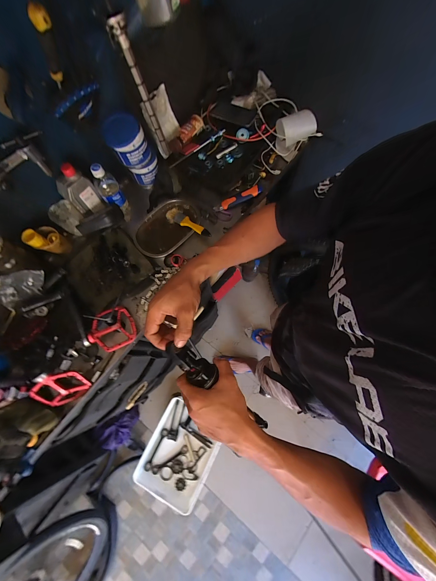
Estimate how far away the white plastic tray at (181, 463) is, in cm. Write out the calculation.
Edges: (181, 396), (136, 484)
Real size across the view ~ 40.0 cm
Size in the image = sqrt((181 - 136)**2 + (484 - 396)**2) = 99 px
Focal length ~ 220 px
Distance from the camera = focal length * real size / size in the image = 220 * 40.0 / 99 = 88.9 cm
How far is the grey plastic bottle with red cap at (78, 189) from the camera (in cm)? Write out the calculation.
Edges: (61, 167), (104, 207)
Real size across the view ~ 17.2 cm
Size in the image = sqrt((104 - 61)**2 + (207 - 167)**2) = 59 px
Distance from the camera = focal length * real size / size in the image = 220 * 17.2 / 59 = 64.1 cm
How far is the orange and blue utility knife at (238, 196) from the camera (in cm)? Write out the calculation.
Edges: (215, 210), (262, 187)
Real size across the view ~ 16.7 cm
Size in the image = sqrt((262 - 215)**2 + (210 - 187)**2) = 52 px
Distance from the camera = focal length * real size / size in the image = 220 * 16.7 / 52 = 70.7 cm
